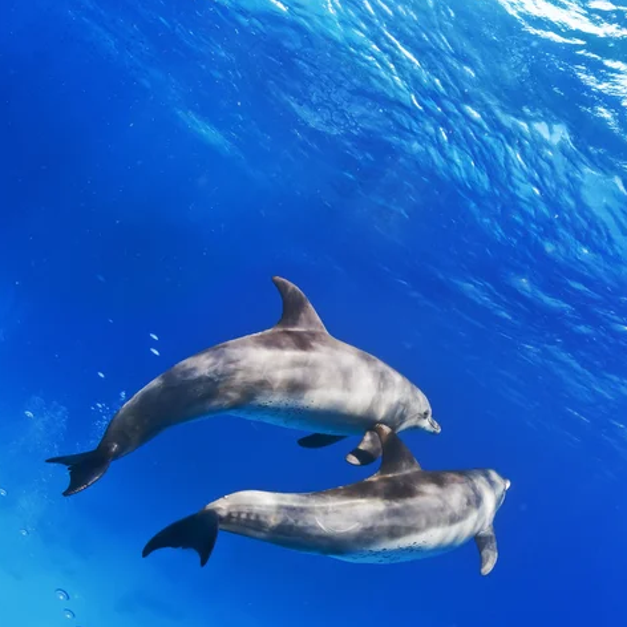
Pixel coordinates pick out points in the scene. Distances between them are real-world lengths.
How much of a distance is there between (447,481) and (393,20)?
14300 mm

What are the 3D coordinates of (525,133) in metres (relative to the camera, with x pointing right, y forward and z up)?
(5.40, 17.01, 4.58)

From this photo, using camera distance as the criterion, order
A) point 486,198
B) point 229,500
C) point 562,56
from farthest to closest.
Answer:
point 486,198 > point 562,56 > point 229,500

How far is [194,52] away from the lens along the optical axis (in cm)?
2742

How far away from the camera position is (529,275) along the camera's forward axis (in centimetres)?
2340

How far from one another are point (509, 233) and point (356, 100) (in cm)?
661

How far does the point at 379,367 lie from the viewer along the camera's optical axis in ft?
19.5

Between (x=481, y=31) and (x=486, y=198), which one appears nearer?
(x=481, y=31)

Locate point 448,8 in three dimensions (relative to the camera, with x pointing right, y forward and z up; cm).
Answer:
(308, 1538, 694)

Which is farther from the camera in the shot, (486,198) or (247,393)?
(486,198)

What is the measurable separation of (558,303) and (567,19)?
12.6m

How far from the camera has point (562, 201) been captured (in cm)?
1820

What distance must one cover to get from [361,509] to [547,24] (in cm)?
1207

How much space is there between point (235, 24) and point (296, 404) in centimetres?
2036

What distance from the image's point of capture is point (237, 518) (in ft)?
15.3

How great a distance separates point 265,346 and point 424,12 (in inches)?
530

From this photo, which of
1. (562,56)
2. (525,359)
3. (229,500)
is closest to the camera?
(229,500)

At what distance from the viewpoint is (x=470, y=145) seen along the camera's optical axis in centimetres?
1939

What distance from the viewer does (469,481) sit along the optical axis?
20.7 ft

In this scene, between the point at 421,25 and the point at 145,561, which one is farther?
the point at 145,561

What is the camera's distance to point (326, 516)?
15.9 feet

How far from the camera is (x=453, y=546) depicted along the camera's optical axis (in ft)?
20.0

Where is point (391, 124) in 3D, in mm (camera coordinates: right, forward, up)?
(2504, 21645, 6068)
